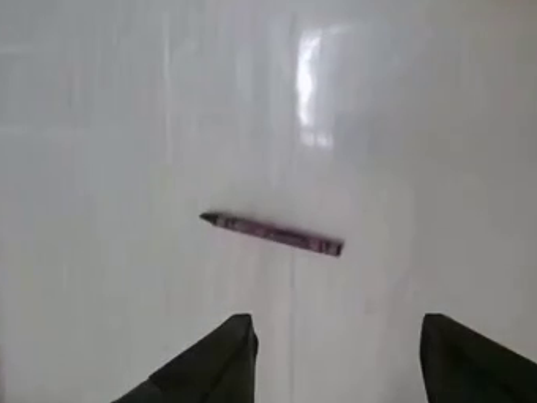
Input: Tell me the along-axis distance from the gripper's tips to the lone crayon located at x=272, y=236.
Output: About 20.1 centimetres
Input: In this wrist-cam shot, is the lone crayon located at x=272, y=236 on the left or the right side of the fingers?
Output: Left
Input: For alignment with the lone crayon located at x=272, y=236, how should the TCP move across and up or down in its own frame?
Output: 2.2 centimetres left / 4.3 centimetres down
